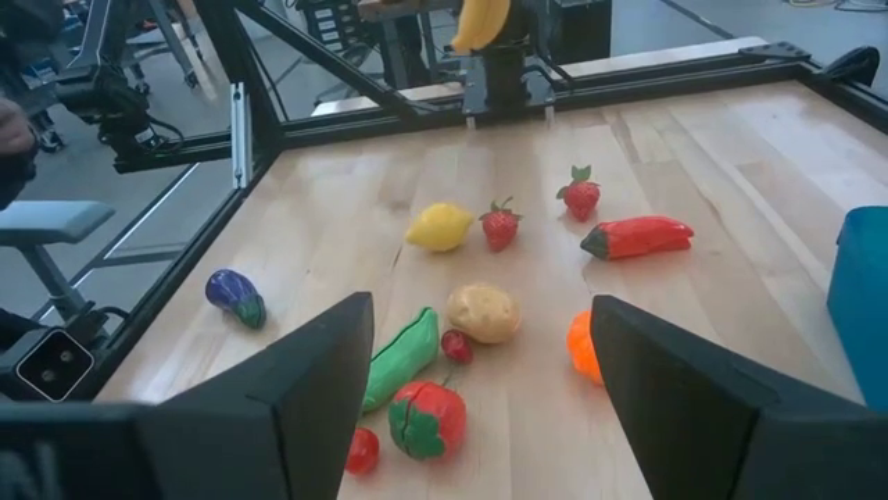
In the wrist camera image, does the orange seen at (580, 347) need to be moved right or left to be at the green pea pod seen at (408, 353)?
left
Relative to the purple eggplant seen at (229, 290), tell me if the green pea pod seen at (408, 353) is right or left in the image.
right
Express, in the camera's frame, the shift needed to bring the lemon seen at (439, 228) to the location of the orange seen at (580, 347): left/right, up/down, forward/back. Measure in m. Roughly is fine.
right: 0.09 metres / down: 0.08 metres / back: 0.13 metres
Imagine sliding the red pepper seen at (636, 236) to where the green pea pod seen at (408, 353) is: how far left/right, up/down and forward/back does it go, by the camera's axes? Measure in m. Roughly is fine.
left: 0.18 metres / down: 0.08 metres / back: 0.06 metres
